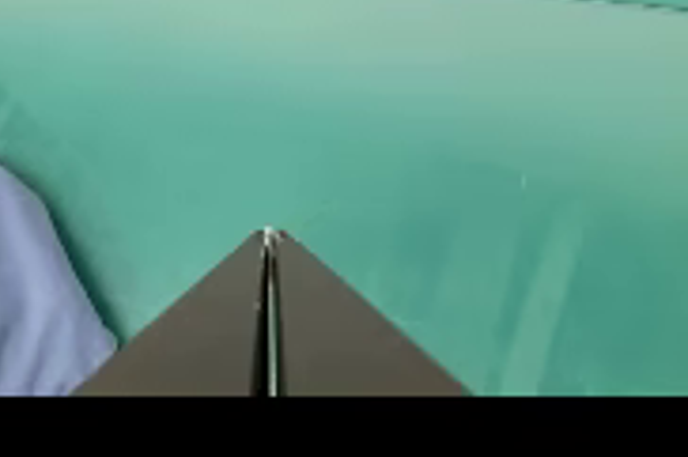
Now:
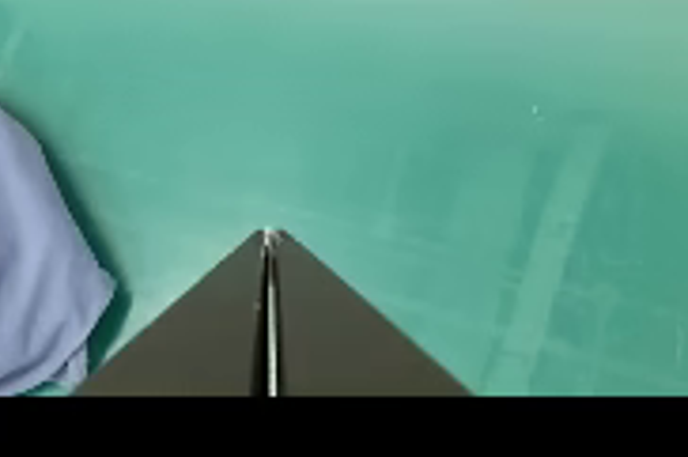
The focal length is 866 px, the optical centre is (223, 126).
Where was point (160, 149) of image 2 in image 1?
[163, 212]
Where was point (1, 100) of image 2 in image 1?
[11, 164]
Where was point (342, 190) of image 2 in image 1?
[336, 252]
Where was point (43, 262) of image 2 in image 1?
[48, 320]
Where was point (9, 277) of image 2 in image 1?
[15, 335]
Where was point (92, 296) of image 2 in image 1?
[95, 353]
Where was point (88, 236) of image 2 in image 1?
[92, 296]
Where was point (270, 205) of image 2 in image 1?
hidden
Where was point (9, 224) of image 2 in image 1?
[16, 283]
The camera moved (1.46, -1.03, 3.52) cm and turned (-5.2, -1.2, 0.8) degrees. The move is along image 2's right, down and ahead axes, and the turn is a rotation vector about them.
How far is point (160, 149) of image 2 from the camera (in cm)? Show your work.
Same point in image 1: (163, 212)
Lens distortion: small
Corrected for the turn = (163, 212) rotated by (5.2, 1.2, -0.8) degrees = (182, 134)
Parallax in x = 182 - 160 = 22 px
Pixels from centre = 182 - 223 = -41 px
Depth = (focal length * move right - pixels from centre * move ahead) / parallax = (866 * 1.46 - (-41) * 3.52) / 22 = (1264.36 - (-144.32)) / 22 = 1408.68 / 22 = 64.0 cm
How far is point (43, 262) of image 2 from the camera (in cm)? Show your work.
Same point in image 1: (48, 320)
Lens distortion: small
Corrected for the turn = (48, 320) rotated by (5.2, 1.2, -0.8) degrees = (72, 241)
Parallax in x = 72 - 43 = 29 px
Pixels from centre = 72 - 223 = -151 px
Depth = (focal length * move right - pixels from centre * move ahead) / parallax = (866 * 1.46 - (-151) * 3.52) / 29 = (1264.36 - (-531.52)) / 29 = 1795.88 / 29 = 61.9 cm
